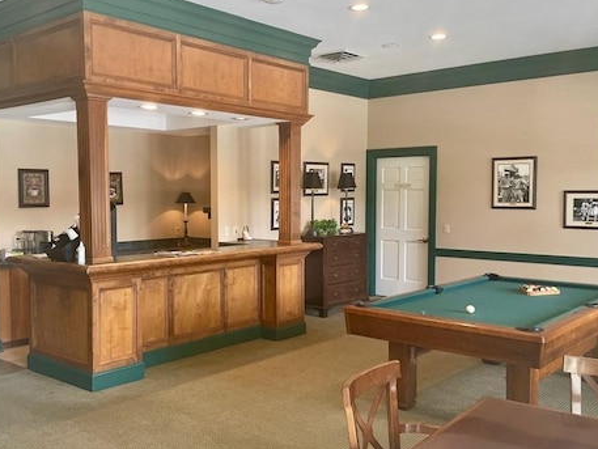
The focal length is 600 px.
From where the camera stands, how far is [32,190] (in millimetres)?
6867

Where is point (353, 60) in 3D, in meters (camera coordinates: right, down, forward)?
(0.69, -2.06, 7.65)

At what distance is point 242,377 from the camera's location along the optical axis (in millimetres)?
5166

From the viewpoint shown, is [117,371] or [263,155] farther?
[263,155]

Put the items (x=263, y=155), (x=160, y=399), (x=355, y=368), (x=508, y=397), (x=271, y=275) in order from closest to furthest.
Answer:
(x=508, y=397), (x=160, y=399), (x=355, y=368), (x=271, y=275), (x=263, y=155)

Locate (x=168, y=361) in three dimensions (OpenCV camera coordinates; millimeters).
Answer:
(-1238, 1300, 5566)

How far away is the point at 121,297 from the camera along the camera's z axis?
16.0 ft

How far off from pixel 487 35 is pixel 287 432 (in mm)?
4739

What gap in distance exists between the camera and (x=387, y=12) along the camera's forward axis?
5.61 meters

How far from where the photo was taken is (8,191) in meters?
6.65

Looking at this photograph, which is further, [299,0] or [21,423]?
[299,0]

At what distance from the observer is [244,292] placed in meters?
6.37

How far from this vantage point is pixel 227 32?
5.63 metres

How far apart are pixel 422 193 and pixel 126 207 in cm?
418

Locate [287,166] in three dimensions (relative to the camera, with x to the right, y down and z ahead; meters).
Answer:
(-0.13, -0.63, 6.62)

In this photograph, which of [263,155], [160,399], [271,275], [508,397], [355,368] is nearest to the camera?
[508,397]

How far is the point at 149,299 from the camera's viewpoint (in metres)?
5.43

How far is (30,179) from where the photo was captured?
6.85 metres

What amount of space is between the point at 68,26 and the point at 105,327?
2.41 meters

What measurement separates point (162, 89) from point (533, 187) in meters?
4.86

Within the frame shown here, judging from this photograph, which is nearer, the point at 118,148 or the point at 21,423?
the point at 21,423

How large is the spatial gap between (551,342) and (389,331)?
3.20ft

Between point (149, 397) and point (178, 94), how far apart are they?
256cm
